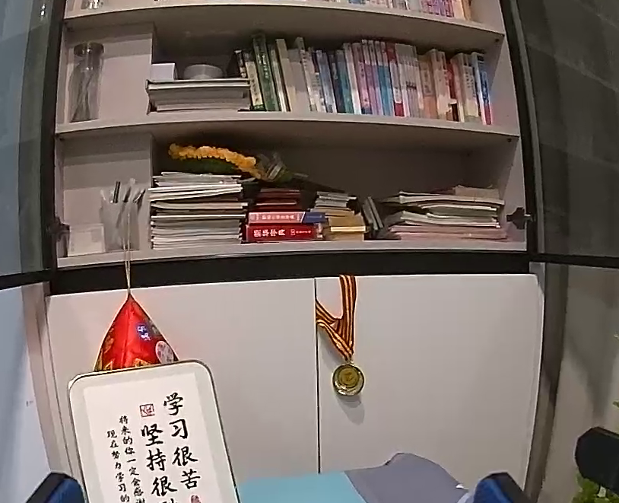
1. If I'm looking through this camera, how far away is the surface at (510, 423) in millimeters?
963
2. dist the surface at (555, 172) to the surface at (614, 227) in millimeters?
208
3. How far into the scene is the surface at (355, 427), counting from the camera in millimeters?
889
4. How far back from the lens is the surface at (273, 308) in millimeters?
860
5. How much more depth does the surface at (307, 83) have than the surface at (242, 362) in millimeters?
189
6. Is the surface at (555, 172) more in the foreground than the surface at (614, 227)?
No
